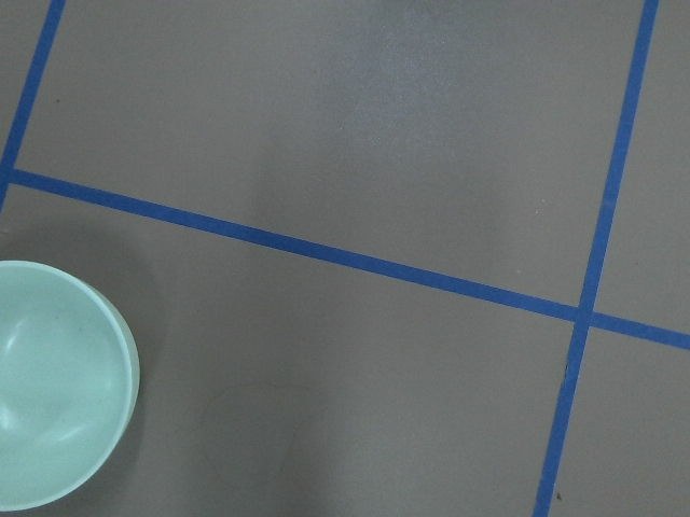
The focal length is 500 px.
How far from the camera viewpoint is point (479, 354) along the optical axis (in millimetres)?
330

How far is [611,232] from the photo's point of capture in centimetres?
33.6

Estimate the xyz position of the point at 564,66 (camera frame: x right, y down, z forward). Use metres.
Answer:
(0.151, -0.131, 0.342)

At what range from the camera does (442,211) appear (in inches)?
13.20

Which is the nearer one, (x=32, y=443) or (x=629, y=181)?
(x=32, y=443)

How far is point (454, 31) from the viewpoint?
343 millimetres

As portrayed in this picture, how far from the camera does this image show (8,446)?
12.03 inches

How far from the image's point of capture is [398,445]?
0.326 metres

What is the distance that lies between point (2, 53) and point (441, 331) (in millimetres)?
353

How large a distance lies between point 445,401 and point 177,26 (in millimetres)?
312

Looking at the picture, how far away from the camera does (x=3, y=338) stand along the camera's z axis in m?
0.315

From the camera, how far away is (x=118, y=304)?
0.329 meters

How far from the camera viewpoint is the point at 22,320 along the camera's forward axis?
12.43 inches

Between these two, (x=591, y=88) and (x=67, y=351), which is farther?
(x=591, y=88)

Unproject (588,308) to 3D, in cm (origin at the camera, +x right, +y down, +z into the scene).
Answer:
(16.2, 3.5, 33.3)

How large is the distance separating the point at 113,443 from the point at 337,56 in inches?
10.93

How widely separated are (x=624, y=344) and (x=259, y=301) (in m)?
0.245

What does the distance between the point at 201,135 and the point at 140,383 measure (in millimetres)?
170

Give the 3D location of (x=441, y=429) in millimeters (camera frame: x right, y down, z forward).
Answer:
(63, 114, 327)

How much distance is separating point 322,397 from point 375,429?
4.0 cm

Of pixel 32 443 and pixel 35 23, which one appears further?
pixel 35 23
